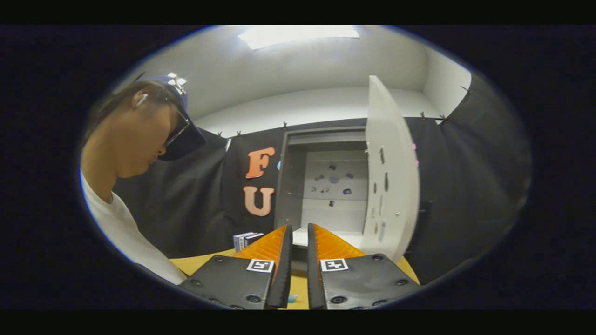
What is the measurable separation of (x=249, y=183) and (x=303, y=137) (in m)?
0.810

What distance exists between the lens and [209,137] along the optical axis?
1343 mm

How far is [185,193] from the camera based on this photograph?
103.0 centimetres

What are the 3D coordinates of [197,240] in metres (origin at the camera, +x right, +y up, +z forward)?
(-0.973, -0.720, 1.045)

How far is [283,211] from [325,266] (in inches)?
28.68

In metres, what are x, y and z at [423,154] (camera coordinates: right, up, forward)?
(0.882, 0.161, 0.841)

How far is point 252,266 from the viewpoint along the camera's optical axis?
67mm

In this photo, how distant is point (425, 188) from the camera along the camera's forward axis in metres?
0.790

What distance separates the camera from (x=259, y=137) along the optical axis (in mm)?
1475

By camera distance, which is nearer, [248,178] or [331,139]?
[331,139]

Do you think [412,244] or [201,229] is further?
[201,229]

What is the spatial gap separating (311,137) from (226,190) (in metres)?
1.118

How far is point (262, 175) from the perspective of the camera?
1.331 metres

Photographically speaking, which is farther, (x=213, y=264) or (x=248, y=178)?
(x=248, y=178)

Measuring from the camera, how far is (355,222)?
34.84 inches

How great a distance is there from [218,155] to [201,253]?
119.3 cm

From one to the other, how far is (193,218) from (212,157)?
729 mm

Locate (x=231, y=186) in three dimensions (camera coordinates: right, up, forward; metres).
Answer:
(-0.707, -0.152, 1.411)

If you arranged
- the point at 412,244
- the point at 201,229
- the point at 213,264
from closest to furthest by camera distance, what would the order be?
the point at 213,264
the point at 412,244
the point at 201,229

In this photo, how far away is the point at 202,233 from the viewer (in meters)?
1.114

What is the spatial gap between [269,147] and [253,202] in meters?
0.598

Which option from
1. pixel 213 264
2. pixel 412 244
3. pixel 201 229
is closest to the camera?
pixel 213 264

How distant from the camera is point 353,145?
80.4 cm
